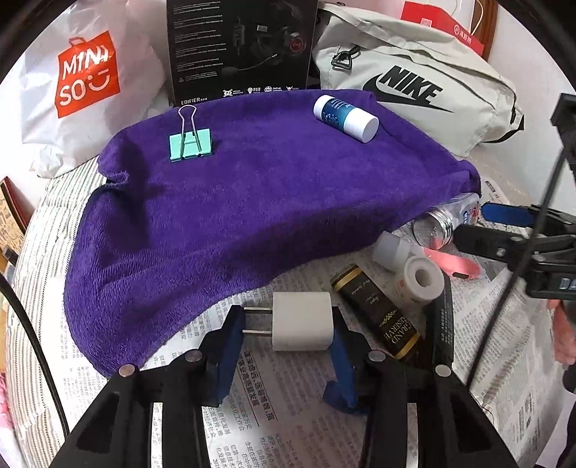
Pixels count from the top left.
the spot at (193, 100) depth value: 28 centimetres
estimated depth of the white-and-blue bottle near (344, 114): 23 centimetres
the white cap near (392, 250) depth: 13 centimetres
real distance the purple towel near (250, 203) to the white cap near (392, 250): 10 centimetres
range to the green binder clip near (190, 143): 19 centimetres
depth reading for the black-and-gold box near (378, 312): 12 centimetres
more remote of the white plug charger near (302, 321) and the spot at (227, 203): The spot at (227, 203)
